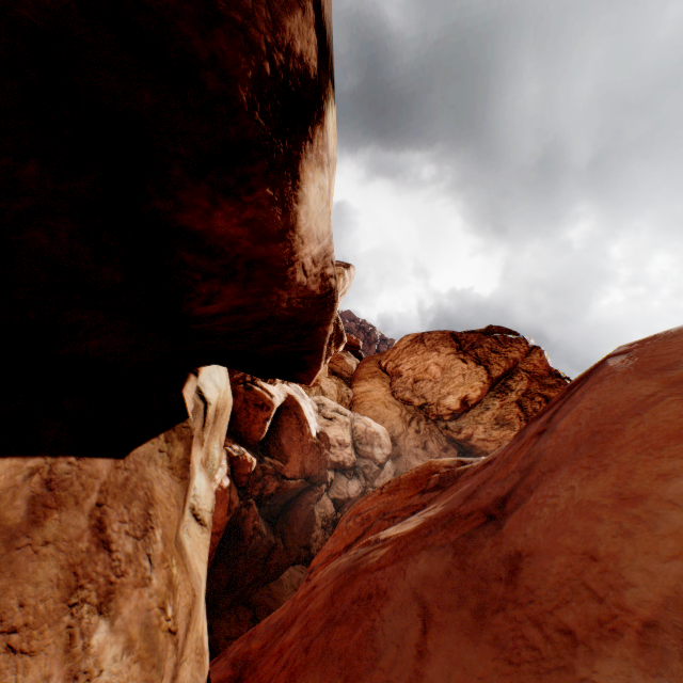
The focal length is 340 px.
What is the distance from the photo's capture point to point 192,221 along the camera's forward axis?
1763mm

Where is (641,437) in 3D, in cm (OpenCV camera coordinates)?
(228, 72, 259)

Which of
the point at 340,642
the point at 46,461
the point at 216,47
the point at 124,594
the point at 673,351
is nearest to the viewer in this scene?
the point at 216,47

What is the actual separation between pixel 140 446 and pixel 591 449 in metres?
4.29

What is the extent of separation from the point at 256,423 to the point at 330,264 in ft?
59.5

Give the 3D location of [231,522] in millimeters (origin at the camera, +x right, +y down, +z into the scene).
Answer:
(-5650, 9253, 17469)

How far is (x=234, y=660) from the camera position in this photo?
4828 millimetres

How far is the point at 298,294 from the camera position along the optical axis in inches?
96.6

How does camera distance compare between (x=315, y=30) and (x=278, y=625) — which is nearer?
(x=315, y=30)

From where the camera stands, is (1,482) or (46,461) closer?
(1,482)

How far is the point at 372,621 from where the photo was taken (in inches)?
117

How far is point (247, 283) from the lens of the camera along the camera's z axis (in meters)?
2.06

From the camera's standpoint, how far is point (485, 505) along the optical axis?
4.21m

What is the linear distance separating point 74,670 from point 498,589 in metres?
2.91

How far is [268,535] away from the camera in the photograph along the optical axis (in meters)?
20.2

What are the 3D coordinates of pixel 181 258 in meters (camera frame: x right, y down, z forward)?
(-0.87, -0.45, 1.86)

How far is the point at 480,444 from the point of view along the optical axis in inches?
1399

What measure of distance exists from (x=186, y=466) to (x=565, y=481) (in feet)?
12.8

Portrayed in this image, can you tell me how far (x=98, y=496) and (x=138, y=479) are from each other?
0.48 metres

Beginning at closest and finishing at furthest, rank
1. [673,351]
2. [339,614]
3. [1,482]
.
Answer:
1. [1,482]
2. [339,614]
3. [673,351]

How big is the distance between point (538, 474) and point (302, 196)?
3708 millimetres

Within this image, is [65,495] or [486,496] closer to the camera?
[65,495]

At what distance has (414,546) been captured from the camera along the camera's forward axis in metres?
4.07
